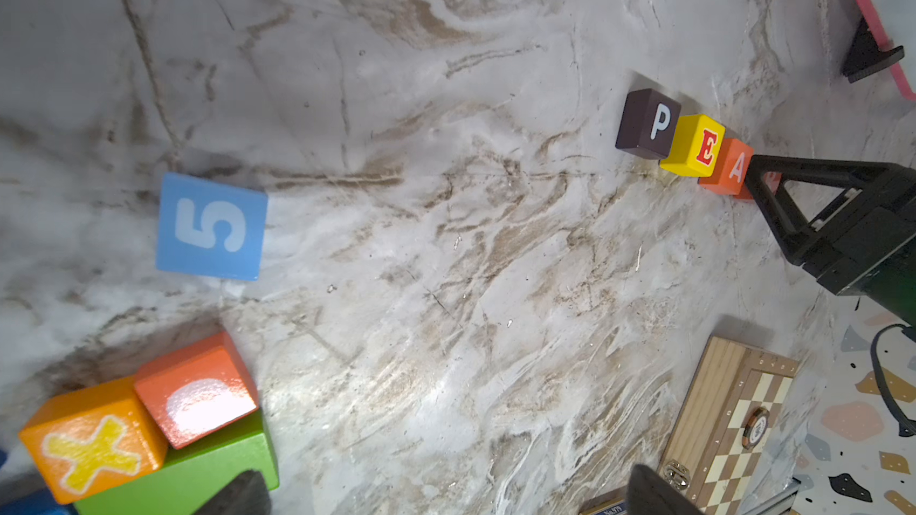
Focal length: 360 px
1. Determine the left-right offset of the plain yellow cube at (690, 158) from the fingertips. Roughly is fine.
Close to 15 cm right.
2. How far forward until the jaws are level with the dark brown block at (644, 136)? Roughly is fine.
About 15 cm.
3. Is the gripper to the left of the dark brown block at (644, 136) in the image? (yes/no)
yes
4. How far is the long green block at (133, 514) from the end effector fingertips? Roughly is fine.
12 cm.
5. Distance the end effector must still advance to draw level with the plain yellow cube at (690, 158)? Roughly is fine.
Looks like 17 cm.
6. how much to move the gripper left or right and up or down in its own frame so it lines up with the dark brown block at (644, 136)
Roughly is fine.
Shift 11 cm right and 6 cm up.
